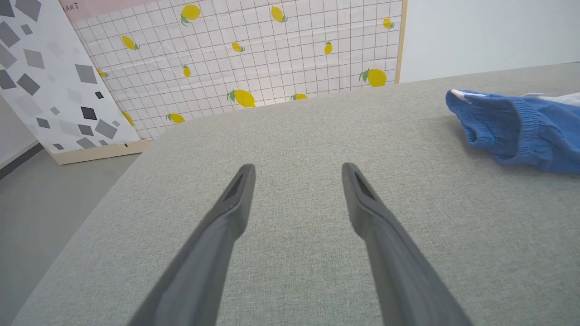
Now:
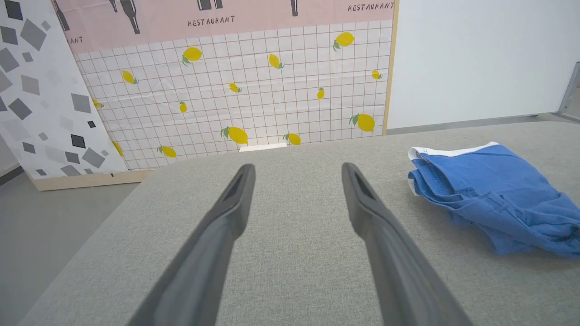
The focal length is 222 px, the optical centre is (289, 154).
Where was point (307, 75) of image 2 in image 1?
[313, 28]
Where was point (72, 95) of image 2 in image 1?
[76, 66]
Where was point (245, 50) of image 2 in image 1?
[246, 4]
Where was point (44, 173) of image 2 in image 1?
[61, 147]
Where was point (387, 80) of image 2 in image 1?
[399, 30]
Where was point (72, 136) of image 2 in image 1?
[82, 108]
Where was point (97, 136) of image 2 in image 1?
[106, 107]
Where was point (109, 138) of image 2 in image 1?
[118, 108]
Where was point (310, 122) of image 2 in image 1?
[318, 81]
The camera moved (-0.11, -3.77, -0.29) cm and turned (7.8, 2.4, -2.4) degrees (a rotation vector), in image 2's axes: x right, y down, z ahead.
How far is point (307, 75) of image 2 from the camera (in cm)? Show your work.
Same point in image 1: (313, 28)
Lens distortion: small
Without the rotation = (313, 28) rotated by (-7.8, -2.4, 2.4) degrees = (307, 67)
Shift in y = 67 - 75 = -8 px, too small to triangulate
Depth: about 91.2 cm
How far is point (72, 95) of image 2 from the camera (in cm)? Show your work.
Same point in image 1: (76, 66)
Lens distortion: too large to triangulate
Depth: about 90.0 cm
